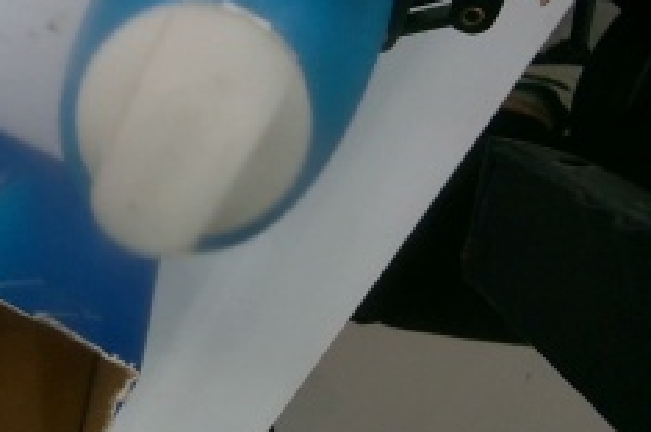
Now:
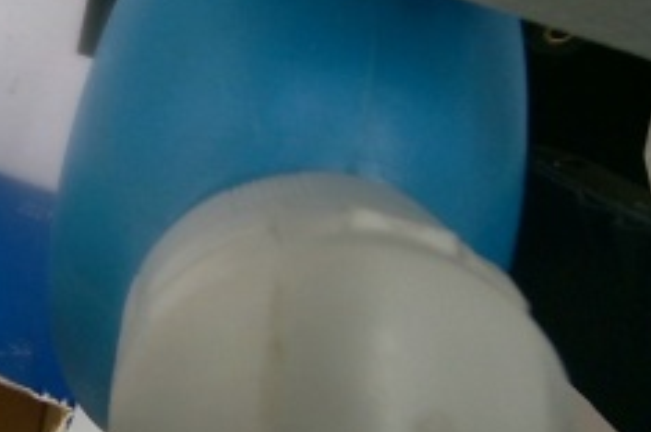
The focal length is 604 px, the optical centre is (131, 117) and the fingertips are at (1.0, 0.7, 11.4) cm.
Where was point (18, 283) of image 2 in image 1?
[86, 259]
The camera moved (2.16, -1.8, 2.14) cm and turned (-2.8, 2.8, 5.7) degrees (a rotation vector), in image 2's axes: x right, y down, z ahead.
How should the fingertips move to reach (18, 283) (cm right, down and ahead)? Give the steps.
Same point in image 1: (86, 259)
Lens distortion: small
Without the rotation = (86, 259) rotated by (2.8, -2.8, -5.7) degrees = (70, 234)
Parallax in x = 70 - 18 = 52 px
Pixels from centre = 70 - 131 = -61 px
Depth = (focal length * move right - pixels from centre * move ahead) / parallax = (604 * 2.16 - (-61) * 2.14) / 52 = (1304.64 - (-130.54)) / 52 = 1435.18 / 52 = 27.6 cm
Right of the camera = (x - centre x) * depth / focal length = (18 - 131) * 27.6 / 604 = -5.2 cm
Down from the camera = (y - centre y) * depth / focal length = (283 - 117) * 27.6 / 604 = 7.6 cm
From the fingertips = (right, down, depth) - fingertips = (-5.2, 7.6, 27.6) - (1.0, 0.7, 11.4) = (-6.2, 6.9, 16.2) cm
Is that point where the fingertips would close? no
